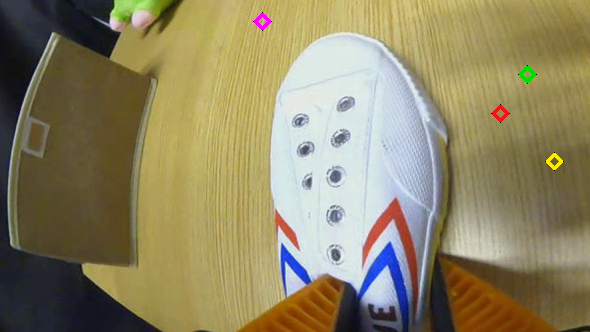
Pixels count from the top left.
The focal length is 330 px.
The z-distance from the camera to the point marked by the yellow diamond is 125 mm.
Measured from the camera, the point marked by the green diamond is 138 mm away.
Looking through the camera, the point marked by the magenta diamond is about 291 mm away.
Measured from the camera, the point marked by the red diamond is 146 mm away.
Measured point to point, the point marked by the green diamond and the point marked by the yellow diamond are 59 mm apart.
